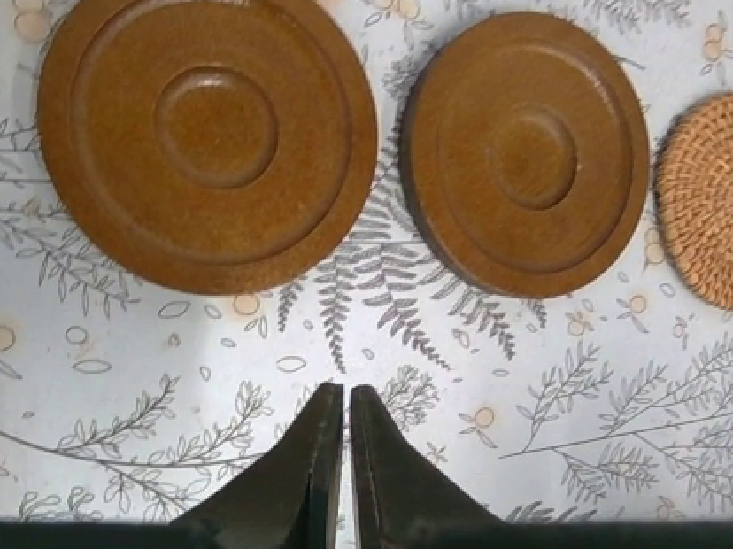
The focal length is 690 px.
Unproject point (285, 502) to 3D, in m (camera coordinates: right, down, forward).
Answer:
(-0.010, 0.028, 0.083)

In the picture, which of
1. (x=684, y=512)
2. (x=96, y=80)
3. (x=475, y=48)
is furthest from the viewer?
(x=684, y=512)

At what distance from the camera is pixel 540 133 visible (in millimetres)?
274

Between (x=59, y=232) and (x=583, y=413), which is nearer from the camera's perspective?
(x=59, y=232)

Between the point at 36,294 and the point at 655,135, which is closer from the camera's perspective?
the point at 36,294

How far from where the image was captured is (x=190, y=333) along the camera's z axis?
23.1cm

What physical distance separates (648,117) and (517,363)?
0.122 metres

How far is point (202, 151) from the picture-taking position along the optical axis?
225 mm

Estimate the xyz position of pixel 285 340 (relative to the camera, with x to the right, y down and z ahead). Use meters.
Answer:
(-0.029, 0.024, 0.243)

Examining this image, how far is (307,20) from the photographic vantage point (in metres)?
0.233

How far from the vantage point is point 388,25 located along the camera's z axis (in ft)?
0.842

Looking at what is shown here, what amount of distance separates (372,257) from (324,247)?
0.026 metres

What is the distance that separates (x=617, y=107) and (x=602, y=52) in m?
0.022

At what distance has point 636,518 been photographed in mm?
313

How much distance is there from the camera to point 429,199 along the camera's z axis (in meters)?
0.251

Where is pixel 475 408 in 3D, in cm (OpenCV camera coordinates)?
(4.3, 5.3, 27.1)

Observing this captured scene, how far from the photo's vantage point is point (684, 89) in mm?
307

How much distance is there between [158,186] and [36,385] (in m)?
0.074

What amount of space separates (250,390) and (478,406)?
0.302ft

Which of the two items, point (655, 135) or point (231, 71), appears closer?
point (231, 71)

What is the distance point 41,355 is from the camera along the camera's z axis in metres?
0.214

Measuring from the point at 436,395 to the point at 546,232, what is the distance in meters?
0.077

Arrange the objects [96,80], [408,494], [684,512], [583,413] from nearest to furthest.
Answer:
1. [408,494]
2. [96,80]
3. [583,413]
4. [684,512]
